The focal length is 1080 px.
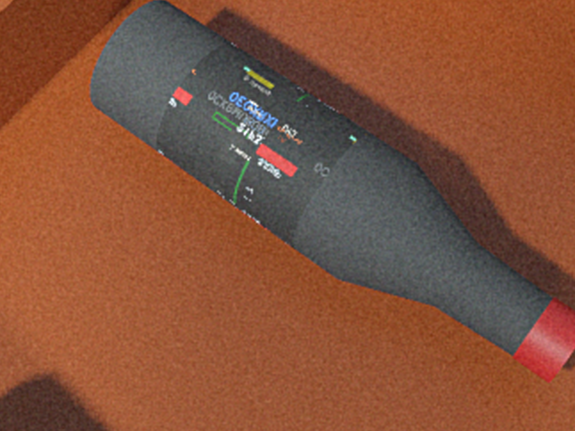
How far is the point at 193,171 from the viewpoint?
469 millimetres

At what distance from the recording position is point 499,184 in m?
0.505

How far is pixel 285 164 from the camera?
1.451ft

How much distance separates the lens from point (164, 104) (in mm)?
458
